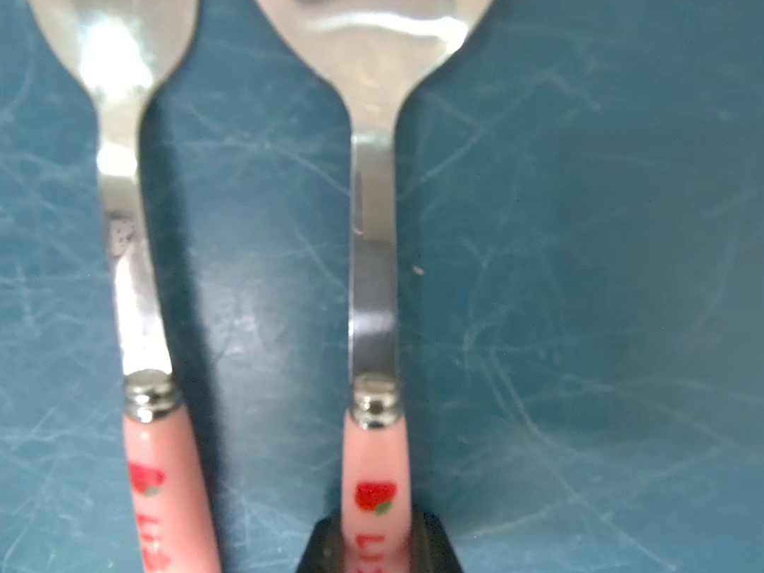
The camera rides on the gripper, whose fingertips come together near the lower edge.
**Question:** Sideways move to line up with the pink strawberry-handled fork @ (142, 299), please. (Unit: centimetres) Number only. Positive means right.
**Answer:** -3.9

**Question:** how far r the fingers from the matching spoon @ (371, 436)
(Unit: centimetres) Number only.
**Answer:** 3.0

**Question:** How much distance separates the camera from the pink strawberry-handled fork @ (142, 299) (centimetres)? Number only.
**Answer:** 7.9

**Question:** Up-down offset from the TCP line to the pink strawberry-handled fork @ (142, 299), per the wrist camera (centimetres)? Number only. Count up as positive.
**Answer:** +4.9

